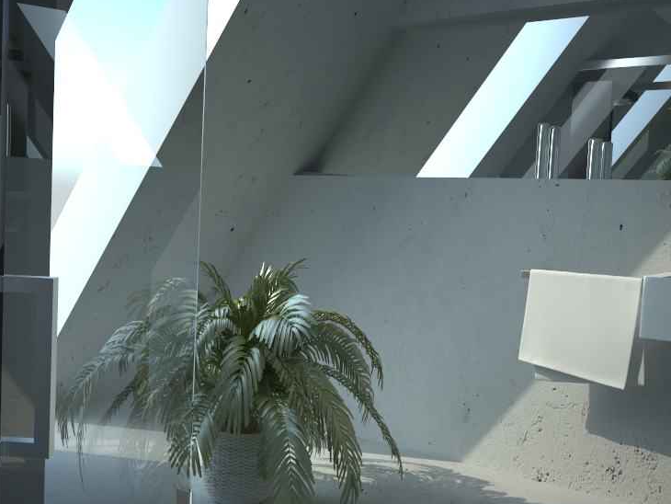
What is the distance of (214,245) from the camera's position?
401 cm

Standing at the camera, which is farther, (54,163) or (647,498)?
(647,498)

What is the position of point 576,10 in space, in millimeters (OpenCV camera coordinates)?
(972, -974, 3367)

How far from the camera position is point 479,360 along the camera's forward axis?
3498mm

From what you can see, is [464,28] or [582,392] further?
[464,28]

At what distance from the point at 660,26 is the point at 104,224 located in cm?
284

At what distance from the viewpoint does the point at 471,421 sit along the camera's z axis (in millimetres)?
3525

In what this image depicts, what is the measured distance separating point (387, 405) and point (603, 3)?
75.7 inches

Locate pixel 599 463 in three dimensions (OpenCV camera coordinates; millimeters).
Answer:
(1024, 819, 3220)

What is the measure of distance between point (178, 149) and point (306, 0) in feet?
6.74

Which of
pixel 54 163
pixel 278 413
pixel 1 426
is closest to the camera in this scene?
pixel 1 426

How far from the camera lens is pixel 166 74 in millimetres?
1243

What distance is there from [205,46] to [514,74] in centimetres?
220

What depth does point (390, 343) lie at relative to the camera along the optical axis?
3744 mm

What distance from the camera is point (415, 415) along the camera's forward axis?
3.67 m

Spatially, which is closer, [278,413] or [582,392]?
[278,413]

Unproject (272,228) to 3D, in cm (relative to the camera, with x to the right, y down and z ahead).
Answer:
(-32, -12, 412)

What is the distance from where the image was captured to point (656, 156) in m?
3.20

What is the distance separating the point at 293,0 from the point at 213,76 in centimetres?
43

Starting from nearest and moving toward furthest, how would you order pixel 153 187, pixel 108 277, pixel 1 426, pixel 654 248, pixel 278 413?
pixel 1 426 → pixel 108 277 → pixel 153 187 → pixel 278 413 → pixel 654 248

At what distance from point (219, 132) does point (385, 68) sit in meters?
0.92

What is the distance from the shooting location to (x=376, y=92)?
3904 mm

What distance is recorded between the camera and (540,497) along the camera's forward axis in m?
3.17
